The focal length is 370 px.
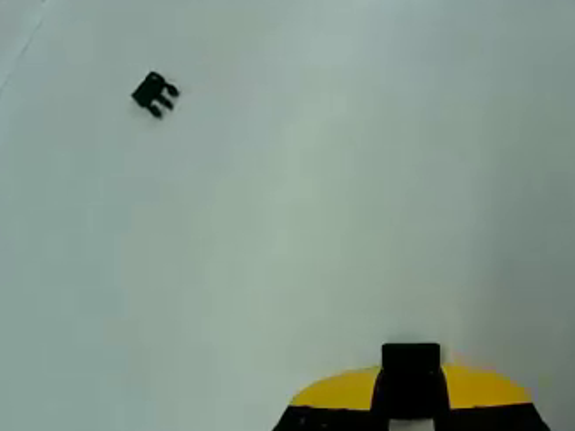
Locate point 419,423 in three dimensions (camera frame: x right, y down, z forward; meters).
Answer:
(0.043, 0.077, 0.114)

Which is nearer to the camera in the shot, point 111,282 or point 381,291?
point 381,291

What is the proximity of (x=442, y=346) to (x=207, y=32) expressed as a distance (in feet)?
0.67

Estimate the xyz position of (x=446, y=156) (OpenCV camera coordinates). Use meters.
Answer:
(0.064, -0.024, 0.139)

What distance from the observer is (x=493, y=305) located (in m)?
0.12

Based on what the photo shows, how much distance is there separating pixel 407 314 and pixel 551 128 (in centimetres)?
10.3

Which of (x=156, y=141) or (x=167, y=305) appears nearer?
(x=167, y=305)

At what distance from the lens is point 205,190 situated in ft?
0.54

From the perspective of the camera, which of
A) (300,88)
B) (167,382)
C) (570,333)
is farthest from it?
(300,88)

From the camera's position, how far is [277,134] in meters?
0.16

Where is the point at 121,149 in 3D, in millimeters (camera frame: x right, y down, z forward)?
(-94, -34, 190)

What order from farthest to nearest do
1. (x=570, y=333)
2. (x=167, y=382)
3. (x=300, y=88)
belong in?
(x=300, y=88), (x=167, y=382), (x=570, y=333)

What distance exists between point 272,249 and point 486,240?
8.4 centimetres

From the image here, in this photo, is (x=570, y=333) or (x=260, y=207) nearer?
(x=570, y=333)

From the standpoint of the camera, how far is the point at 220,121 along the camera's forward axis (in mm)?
175

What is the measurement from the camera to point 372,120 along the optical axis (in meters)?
0.15

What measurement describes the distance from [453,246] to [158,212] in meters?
0.13

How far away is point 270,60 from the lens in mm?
178

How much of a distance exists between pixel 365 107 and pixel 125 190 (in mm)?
127

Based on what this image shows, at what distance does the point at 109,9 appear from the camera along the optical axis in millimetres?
248

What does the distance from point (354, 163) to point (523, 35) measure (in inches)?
4.47

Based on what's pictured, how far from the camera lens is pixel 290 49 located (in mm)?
177

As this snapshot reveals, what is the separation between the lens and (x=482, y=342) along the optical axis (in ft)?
0.38
